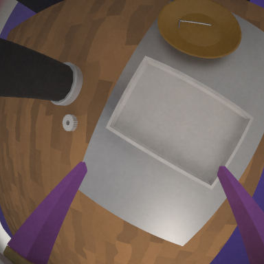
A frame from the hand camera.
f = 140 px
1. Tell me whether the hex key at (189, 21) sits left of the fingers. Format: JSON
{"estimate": false}
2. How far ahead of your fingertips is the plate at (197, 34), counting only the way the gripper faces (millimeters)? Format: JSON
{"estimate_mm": 173}
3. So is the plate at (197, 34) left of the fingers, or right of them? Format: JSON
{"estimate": "right"}
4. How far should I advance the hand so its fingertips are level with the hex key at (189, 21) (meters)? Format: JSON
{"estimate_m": 0.182}
